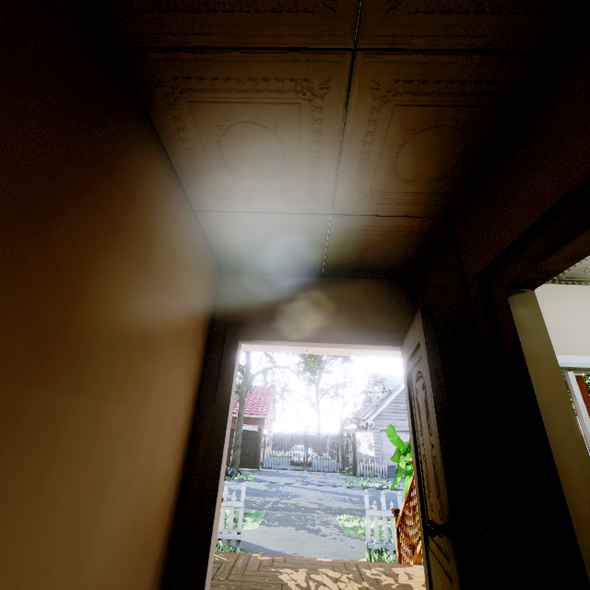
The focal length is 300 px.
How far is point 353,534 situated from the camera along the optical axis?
7828 millimetres

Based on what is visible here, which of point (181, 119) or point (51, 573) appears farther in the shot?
point (181, 119)

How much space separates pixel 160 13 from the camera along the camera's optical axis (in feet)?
3.74

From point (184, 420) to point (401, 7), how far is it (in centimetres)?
253

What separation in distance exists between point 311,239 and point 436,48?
54.6 inches

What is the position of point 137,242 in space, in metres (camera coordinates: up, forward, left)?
(0.26, 1.46, 0.78)

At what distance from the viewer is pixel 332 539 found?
724 cm

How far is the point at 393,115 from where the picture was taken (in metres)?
1.45

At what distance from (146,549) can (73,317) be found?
1.47m

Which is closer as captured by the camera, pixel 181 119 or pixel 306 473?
pixel 181 119

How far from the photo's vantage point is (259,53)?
1242mm

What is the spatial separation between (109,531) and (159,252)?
53.2 inches

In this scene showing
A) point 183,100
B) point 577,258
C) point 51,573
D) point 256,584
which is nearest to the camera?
point 51,573

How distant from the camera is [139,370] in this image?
4.99 ft

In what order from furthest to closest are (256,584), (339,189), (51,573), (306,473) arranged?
(306,473) > (256,584) > (339,189) > (51,573)

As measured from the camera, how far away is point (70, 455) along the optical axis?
1.08 metres

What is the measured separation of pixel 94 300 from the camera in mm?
1175

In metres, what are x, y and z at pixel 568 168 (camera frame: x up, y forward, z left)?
(0.50, 1.17, -1.09)

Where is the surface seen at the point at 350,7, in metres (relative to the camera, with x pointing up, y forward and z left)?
(1.07, 1.10, -0.21)

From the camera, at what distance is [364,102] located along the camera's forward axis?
55.3 inches

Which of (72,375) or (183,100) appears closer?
(72,375)

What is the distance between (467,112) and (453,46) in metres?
0.33

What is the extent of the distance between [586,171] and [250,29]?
1395 mm
